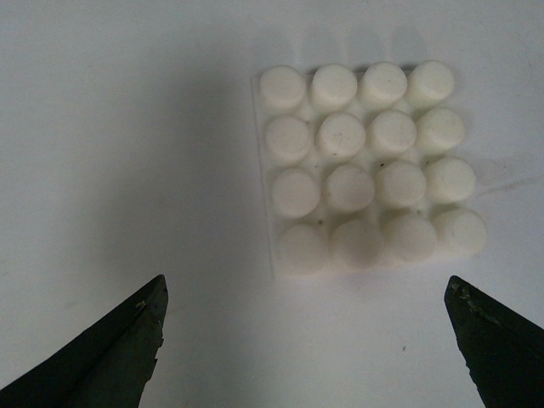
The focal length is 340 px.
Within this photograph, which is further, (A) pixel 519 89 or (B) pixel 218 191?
(A) pixel 519 89

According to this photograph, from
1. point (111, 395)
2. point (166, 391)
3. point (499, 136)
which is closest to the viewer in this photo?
point (111, 395)

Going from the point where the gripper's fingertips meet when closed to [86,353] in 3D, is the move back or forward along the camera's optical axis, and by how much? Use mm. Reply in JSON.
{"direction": "back", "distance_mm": 33}

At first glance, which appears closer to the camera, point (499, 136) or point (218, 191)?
point (218, 191)

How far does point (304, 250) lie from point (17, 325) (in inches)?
6.33

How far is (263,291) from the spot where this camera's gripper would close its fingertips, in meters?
0.100

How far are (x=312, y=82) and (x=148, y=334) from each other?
0.184 meters

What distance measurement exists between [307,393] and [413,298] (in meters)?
0.084

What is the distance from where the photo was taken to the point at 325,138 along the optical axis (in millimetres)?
212

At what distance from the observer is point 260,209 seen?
0.204 metres

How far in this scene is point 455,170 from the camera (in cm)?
21.5

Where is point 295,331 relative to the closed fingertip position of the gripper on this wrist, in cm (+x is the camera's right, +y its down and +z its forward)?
(0.5, 4.8, 9.4)

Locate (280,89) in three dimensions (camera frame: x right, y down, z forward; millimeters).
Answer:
(5, -75, 215)

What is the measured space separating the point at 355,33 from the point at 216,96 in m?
0.107

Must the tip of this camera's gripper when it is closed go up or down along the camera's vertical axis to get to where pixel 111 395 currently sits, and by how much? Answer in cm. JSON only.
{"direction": "down", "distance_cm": 1.8}

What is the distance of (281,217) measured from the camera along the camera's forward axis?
0.204m

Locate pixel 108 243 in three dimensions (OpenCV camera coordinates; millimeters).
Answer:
(-93, 20, 191)

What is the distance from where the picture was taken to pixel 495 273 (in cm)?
21.3

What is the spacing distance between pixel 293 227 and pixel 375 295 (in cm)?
6.4

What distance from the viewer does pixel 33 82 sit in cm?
20.1

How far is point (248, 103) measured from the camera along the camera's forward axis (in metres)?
0.214

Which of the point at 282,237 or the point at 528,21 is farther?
the point at 528,21

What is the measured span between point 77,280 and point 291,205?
0.417 feet

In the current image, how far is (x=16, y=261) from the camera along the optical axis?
184 millimetres

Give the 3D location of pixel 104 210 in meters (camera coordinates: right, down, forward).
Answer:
(-0.097, 0.001, 0.194)

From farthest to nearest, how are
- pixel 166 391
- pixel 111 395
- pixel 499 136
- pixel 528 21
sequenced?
pixel 528 21 → pixel 499 136 → pixel 166 391 → pixel 111 395

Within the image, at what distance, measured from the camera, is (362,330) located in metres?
0.198
